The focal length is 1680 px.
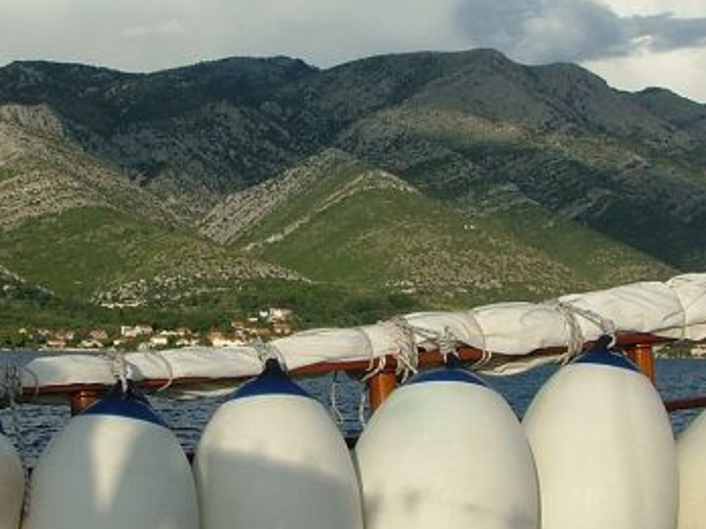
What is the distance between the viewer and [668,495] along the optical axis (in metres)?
6.81

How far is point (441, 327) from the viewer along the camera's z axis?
7.22 m

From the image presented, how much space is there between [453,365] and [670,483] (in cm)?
100

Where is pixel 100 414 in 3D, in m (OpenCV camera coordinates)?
(-0.92, 0.55, 6.11)

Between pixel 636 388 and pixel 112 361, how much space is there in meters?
2.14

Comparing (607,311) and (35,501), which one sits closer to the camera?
(35,501)

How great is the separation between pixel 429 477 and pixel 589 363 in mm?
963

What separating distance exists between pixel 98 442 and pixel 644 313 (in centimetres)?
272

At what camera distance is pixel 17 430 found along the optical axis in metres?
6.42

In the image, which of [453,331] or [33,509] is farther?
[453,331]

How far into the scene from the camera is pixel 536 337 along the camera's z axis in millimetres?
7341

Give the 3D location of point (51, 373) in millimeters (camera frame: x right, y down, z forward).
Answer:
(-1173, 427, 6512)

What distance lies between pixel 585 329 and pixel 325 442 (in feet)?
5.12

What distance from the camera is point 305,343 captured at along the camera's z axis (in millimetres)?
7033

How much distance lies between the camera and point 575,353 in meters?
7.39

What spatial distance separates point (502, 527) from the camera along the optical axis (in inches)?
253

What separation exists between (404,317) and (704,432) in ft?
4.47

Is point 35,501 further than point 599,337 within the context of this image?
No

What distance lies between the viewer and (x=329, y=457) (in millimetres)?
6376

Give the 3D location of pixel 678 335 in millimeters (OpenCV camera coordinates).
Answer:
(1490, 325, 7709)

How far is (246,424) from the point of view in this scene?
6.39 metres
